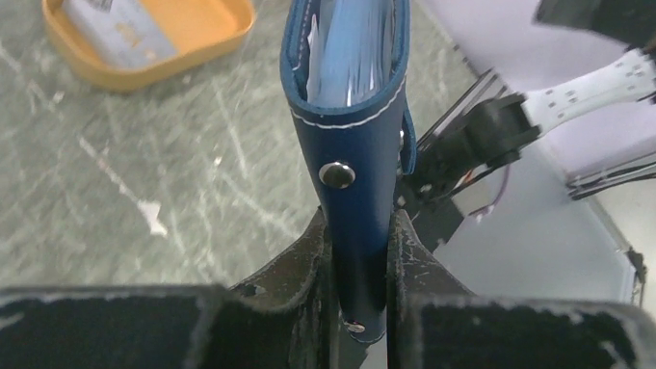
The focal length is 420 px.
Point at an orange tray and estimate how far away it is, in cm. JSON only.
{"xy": [197, 5], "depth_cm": 47.3}
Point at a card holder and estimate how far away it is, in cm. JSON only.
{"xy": [351, 138], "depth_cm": 7.6}
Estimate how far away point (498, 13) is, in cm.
77.0
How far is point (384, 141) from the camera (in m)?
0.08
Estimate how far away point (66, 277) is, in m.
0.32
